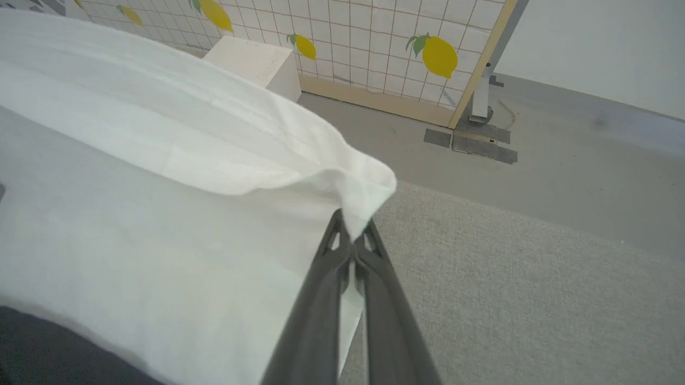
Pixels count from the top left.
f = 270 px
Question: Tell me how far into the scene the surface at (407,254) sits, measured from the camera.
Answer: 22.3cm

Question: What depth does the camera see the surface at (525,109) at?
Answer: 77.8cm

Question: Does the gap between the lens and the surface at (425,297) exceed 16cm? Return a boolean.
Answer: true

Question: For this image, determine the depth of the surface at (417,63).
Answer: 61.4cm

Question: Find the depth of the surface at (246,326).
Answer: 18.7cm

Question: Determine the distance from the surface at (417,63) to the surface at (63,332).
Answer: 70.5cm

